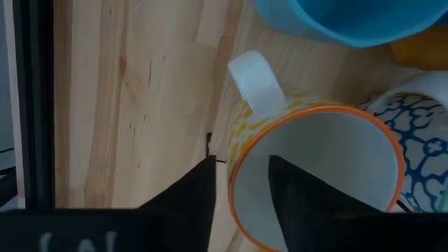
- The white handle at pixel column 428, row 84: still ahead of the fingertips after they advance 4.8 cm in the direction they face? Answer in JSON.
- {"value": false}
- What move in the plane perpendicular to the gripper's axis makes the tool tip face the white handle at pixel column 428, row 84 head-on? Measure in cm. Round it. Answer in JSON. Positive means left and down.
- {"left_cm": -10, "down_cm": -4}
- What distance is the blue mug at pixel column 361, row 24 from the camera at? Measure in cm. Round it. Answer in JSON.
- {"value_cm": 13}
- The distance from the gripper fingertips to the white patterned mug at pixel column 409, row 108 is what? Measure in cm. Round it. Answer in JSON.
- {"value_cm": 12}
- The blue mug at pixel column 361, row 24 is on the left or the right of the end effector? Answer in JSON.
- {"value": "right"}
